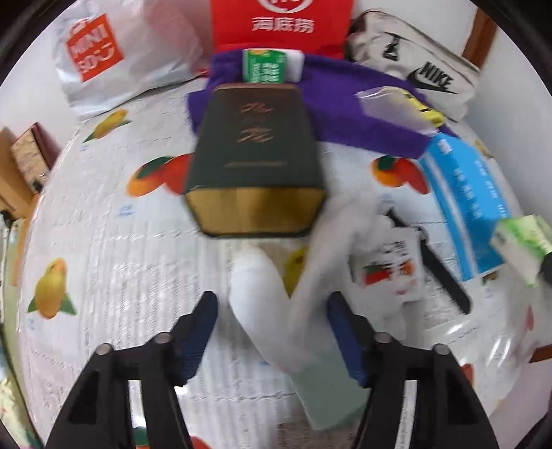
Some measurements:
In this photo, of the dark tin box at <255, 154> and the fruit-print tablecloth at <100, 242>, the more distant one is the fruit-print tablecloth.
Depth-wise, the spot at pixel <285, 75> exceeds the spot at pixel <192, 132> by 52 mm.
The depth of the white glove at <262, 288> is 111 mm.
